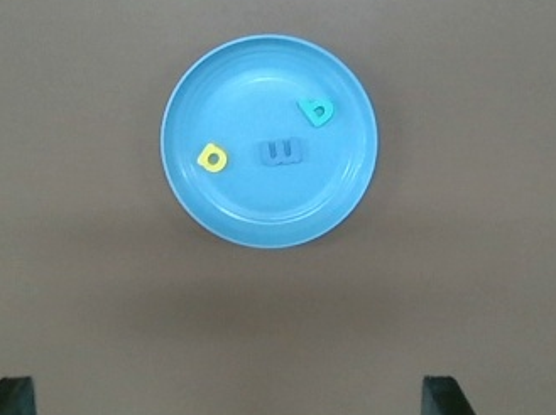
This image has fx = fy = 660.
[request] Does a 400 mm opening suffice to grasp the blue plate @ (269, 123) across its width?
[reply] yes
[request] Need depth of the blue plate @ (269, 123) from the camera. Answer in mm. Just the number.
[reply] 618
